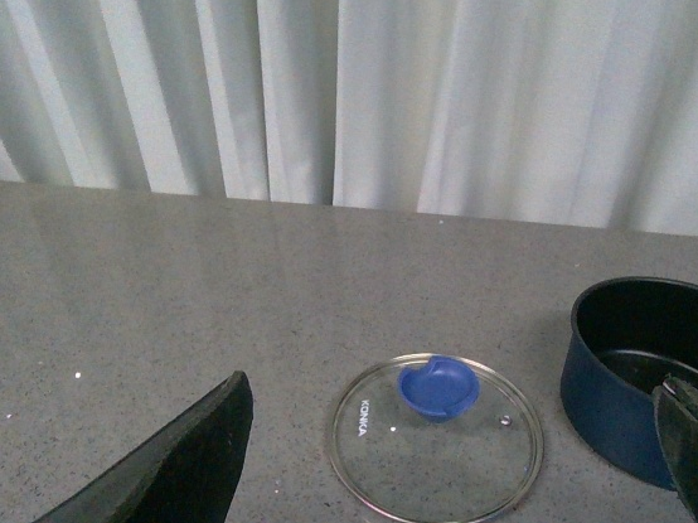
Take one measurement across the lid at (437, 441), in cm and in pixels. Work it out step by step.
True span ≈ 16.5 cm
Opposite edges: (330, 428), (542, 454)
Span in pixels = √((542 - 330)² + (454 - 428)²) = 214 px
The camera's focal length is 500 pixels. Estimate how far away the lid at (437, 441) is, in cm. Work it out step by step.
Depth = focal length · true span / span in pixels = 500 · 16.5 / 214 = 38.6 cm
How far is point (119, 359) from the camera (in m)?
0.472
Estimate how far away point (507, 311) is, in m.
0.547
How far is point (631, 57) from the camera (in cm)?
60.3
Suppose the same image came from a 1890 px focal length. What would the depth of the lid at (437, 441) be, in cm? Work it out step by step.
Depth = focal length · true span / span in pixels = 1890 · 16.5 / 214 = 145.7 cm
